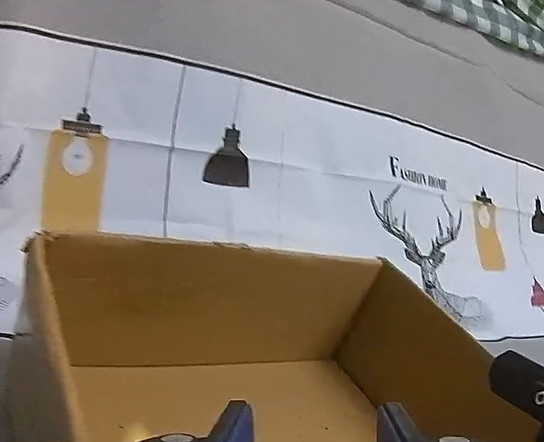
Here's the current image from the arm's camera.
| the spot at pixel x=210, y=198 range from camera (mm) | 610 |
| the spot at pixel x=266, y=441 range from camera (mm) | 363 |
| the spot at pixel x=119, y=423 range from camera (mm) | 331 |
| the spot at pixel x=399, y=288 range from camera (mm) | 437 |
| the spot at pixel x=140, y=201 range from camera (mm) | 568 |
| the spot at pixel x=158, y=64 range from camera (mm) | 564 |
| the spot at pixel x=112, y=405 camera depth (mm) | 343 |
